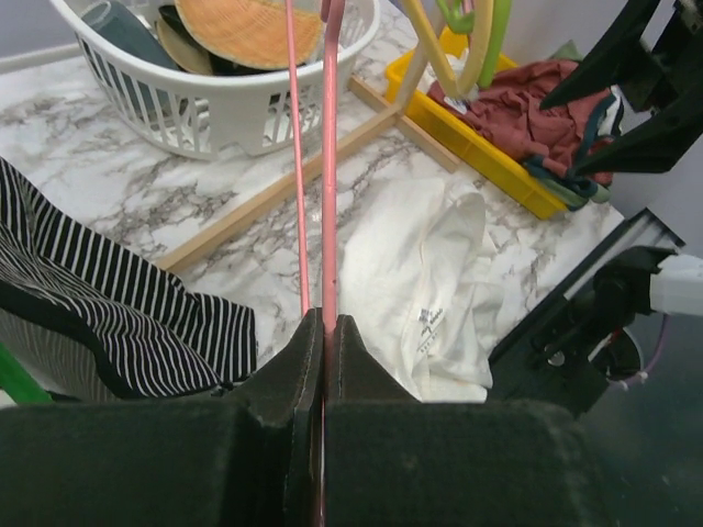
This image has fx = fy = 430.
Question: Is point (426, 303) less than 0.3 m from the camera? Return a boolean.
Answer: false

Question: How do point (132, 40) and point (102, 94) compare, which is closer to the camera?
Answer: point (132, 40)

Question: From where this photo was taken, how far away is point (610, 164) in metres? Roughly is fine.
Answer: about 0.37 m

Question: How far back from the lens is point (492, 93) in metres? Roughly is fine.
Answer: about 0.72 m

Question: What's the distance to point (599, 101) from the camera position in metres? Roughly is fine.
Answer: about 0.66 m

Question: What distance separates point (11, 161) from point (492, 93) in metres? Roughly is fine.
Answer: about 0.70 m

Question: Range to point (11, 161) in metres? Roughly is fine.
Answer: about 0.53 m

